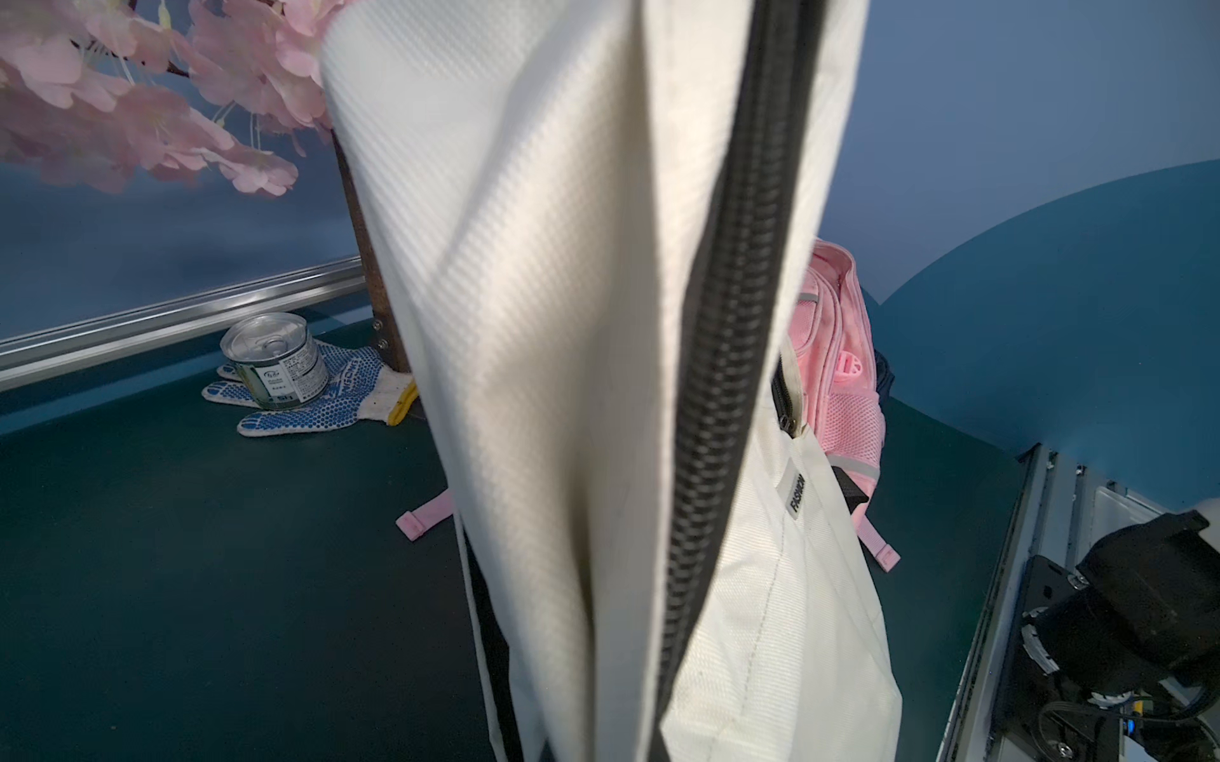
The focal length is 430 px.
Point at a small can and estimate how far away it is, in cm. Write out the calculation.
Location: (269, 345)
Edges: (254, 316), (296, 406)
Size in the image = √((296 − 254)² + (406 − 316)²) = 99 px
Actual size ≈ 9.4 cm
Distance = focal length × actual size / size in the image = 430 × 9.4 / 99 = 40.8 cm
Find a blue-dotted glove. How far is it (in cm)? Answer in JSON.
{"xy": [370, 392], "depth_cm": 43.7}
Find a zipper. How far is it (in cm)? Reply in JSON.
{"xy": [781, 65], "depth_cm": 4.9}
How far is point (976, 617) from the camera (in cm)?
36.8
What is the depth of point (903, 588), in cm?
37.7
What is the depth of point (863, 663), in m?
0.198
